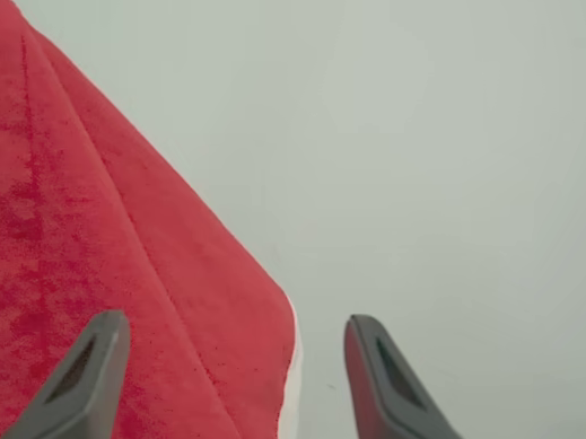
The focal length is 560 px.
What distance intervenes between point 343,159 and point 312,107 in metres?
0.067

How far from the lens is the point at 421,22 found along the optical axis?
0.580 meters

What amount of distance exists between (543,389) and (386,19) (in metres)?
0.437

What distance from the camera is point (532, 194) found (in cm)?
58.4

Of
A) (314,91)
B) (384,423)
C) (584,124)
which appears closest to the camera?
(384,423)

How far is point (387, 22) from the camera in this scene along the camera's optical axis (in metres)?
0.590

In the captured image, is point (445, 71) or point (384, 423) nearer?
point (384, 423)

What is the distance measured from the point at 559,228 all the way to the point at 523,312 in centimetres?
9.8

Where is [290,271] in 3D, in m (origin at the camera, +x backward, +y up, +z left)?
(-0.691, -0.065, 0.004)

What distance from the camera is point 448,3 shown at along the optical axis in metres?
0.568

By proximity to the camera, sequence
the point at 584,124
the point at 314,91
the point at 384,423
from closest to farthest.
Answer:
the point at 384,423 → the point at 584,124 → the point at 314,91

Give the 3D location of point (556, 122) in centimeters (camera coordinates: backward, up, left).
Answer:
(-56.3, 9.1, -25.0)

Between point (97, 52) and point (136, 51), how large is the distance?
0.056 meters

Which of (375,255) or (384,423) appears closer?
(384,423)

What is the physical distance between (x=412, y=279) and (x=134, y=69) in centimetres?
41.9

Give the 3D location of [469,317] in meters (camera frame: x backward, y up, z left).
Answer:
(-0.634, -0.112, -0.198)

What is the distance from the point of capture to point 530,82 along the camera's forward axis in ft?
1.842

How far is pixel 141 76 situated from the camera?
0.691 meters

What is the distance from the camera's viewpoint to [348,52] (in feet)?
1.996

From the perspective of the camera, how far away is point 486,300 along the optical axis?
0.623m

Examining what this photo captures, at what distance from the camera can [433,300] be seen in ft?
2.108

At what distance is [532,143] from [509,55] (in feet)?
0.284
